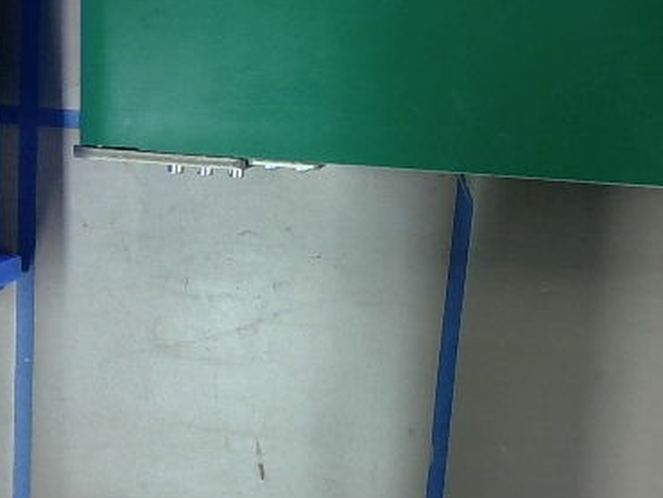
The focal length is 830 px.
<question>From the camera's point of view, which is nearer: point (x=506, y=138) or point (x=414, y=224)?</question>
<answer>point (x=506, y=138)</answer>
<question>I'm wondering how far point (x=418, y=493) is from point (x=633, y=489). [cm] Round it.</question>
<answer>13cm</answer>
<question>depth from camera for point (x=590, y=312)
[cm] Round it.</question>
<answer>46cm</answer>
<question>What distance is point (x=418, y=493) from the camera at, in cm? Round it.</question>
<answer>49cm</answer>
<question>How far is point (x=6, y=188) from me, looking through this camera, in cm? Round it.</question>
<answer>48cm</answer>
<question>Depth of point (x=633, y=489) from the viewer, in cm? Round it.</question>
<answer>48cm</answer>
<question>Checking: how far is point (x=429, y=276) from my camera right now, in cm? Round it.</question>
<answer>47cm</answer>
